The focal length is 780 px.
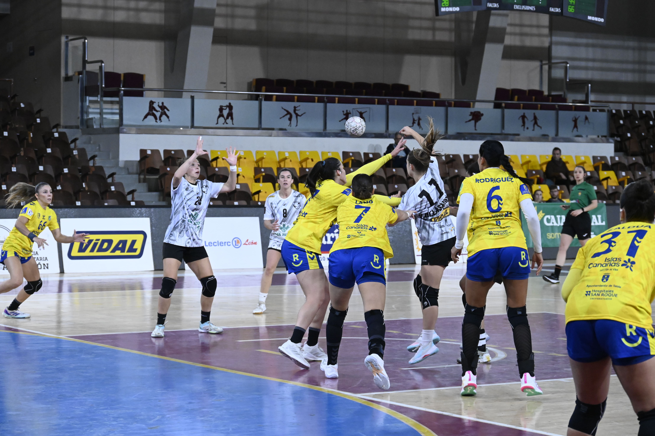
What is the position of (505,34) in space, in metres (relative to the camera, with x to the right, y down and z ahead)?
(6.76, -6.98, 29.88)

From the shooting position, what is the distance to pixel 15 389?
21.5 feet

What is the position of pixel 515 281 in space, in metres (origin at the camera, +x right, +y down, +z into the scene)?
(1.55, 0.53, 6.47)

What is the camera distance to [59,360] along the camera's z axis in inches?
306

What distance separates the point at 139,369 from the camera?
7.34 m

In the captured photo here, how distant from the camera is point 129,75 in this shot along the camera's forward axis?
25.4 m

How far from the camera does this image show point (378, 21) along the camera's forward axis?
102 ft

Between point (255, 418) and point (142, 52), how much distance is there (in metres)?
23.4

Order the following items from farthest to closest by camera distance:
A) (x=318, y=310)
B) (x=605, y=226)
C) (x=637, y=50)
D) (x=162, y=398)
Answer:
(x=637, y=50) → (x=605, y=226) → (x=318, y=310) → (x=162, y=398)

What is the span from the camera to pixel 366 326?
32.0 feet

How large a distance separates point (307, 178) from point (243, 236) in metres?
11.2

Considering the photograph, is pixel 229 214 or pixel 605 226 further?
pixel 605 226

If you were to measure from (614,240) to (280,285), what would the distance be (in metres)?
11.4

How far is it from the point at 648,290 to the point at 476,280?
2.47 m

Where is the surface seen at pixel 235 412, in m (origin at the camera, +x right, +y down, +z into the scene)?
(-0.69, 1.44, 5.84)

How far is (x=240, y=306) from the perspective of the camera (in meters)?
12.2

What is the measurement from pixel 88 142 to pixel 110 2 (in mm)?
6401

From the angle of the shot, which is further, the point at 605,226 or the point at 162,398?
the point at 605,226

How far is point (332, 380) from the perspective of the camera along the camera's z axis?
7.00 metres

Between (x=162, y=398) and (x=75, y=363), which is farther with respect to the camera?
(x=75, y=363)

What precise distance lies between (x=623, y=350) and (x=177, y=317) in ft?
26.0

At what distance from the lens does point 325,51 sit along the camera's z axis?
99.3ft

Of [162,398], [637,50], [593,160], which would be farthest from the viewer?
[637,50]
